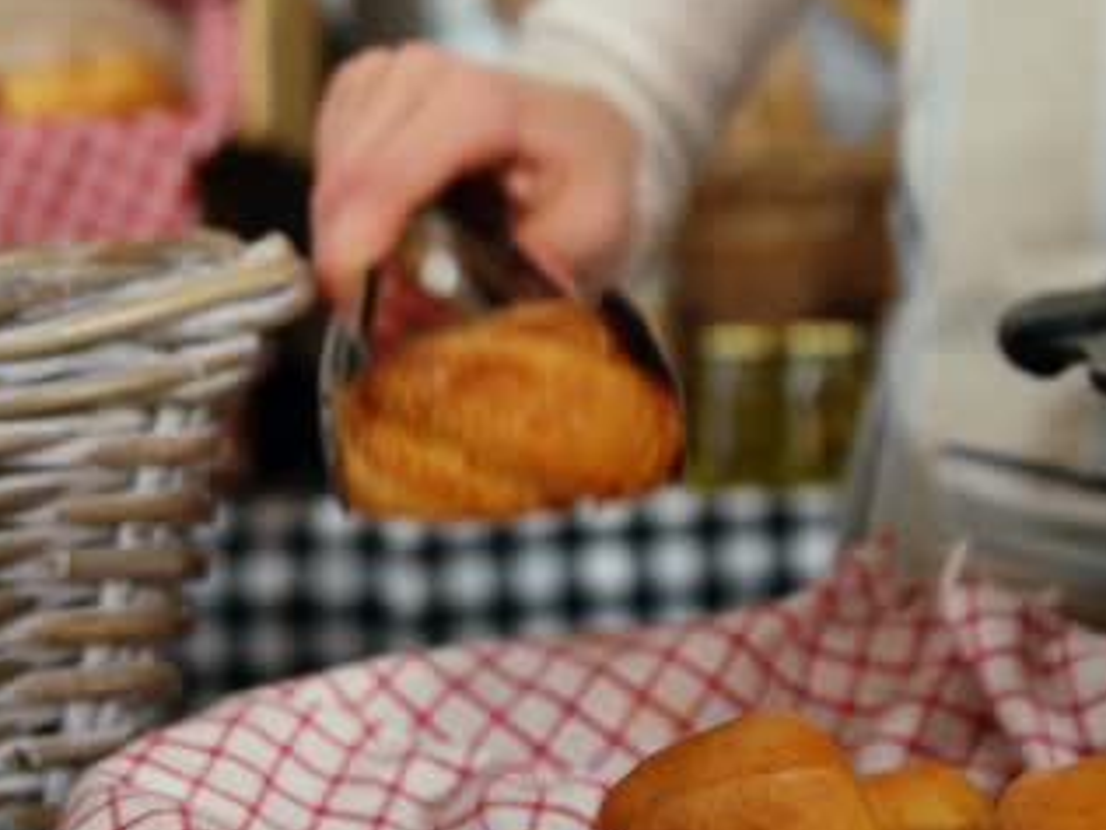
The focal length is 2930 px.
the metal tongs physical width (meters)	0.101
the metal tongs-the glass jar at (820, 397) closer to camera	metal tongs
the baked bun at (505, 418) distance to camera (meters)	0.831
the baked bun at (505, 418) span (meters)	0.096
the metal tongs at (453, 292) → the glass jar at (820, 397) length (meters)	0.852
